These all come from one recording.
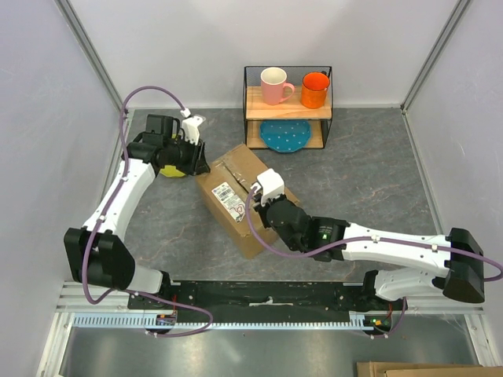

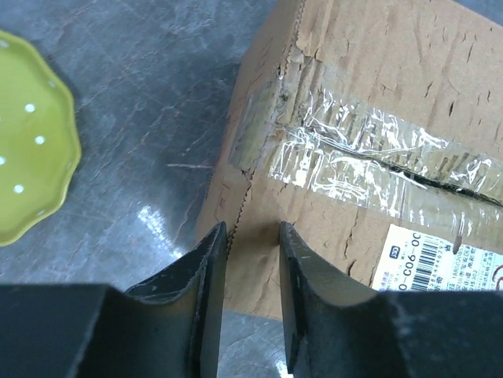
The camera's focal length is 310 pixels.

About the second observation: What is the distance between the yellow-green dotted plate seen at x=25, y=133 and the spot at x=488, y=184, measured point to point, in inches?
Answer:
14.4 inches
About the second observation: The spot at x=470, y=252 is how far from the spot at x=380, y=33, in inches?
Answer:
5.4 inches
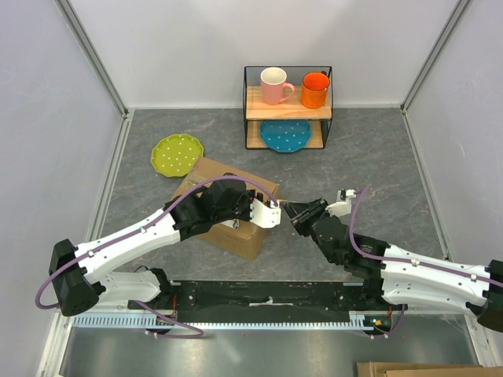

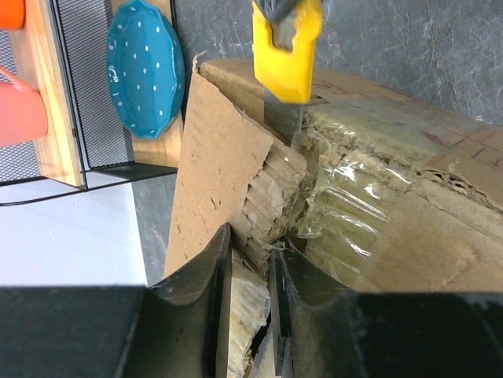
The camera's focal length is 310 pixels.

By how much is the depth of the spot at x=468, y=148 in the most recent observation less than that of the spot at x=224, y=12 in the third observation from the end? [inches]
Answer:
7.5 inches
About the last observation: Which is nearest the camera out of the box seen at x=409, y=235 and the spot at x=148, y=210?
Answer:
The box seen at x=409, y=235
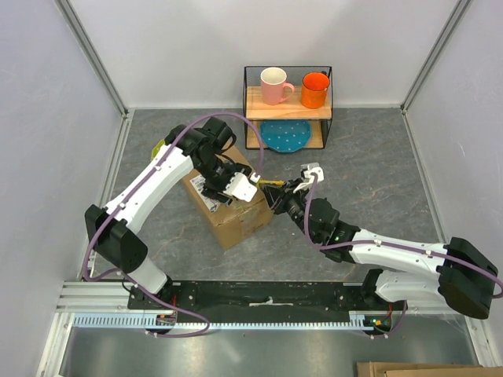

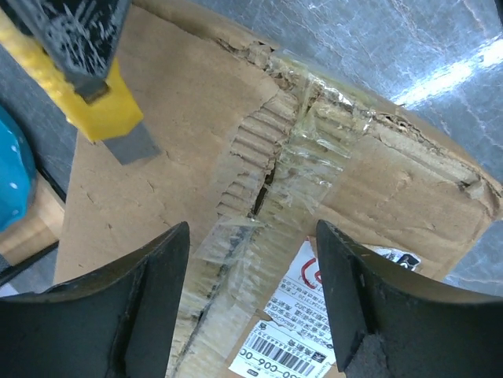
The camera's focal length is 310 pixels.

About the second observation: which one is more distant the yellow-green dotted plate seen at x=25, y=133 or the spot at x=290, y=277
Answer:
The yellow-green dotted plate seen at x=25, y=133
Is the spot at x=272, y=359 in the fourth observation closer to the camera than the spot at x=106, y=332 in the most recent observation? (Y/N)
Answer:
N
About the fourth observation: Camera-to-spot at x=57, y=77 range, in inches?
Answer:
13.4 inches
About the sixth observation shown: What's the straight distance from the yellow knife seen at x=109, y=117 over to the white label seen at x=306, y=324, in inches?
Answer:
5.5 inches
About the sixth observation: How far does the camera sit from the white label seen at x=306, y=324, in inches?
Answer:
6.6 inches
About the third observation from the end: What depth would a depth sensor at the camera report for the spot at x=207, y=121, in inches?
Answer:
5.8 inches
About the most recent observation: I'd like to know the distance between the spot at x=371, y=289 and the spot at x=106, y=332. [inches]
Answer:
2.5 inches
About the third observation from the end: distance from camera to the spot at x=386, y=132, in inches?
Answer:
4.4 inches
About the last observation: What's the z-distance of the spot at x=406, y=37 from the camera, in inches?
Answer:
10.4 inches
